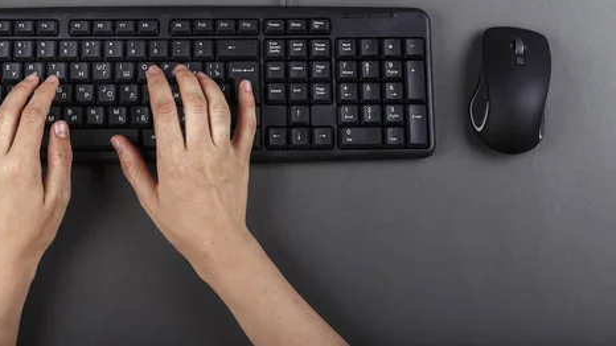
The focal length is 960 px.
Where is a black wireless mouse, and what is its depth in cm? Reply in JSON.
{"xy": [512, 90], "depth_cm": 81.1}
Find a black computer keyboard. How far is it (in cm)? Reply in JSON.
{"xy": [262, 46], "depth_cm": 82.2}
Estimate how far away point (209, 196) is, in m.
0.790
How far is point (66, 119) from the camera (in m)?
0.809
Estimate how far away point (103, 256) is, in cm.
81.7
